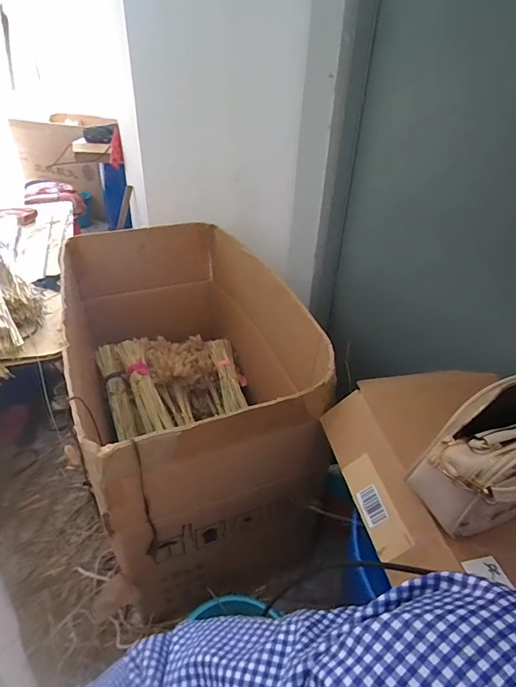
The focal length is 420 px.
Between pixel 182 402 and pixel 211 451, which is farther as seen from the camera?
pixel 182 402

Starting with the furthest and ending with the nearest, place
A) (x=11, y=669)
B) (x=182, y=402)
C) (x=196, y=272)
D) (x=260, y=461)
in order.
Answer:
(x=196, y=272) > (x=182, y=402) > (x=11, y=669) > (x=260, y=461)

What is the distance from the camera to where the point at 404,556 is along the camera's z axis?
504 millimetres

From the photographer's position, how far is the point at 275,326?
1007 mm

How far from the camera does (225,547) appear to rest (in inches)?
36.90

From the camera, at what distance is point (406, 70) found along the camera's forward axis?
2.681 feet

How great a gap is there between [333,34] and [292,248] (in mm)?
498

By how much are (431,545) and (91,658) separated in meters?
0.73

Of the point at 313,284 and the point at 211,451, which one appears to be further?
the point at 313,284

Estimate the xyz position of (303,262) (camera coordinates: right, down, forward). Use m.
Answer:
(0.132, -0.234, 1.205)

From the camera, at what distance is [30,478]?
3.965 feet

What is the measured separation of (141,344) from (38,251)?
1.546ft

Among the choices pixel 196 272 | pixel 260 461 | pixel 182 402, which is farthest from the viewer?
pixel 196 272

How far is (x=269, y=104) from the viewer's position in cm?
104.7

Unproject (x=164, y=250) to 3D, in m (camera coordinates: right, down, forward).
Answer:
(-0.273, -0.273, 1.220)

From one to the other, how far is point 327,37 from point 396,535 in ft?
3.22

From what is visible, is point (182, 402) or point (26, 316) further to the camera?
point (182, 402)

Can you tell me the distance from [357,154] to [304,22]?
296 millimetres

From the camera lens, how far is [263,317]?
1.06 m

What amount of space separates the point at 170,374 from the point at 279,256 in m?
0.47

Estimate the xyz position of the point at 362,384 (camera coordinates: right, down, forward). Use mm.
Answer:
(176, 69, 704)

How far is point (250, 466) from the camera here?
69.0 cm

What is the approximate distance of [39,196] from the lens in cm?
226.0
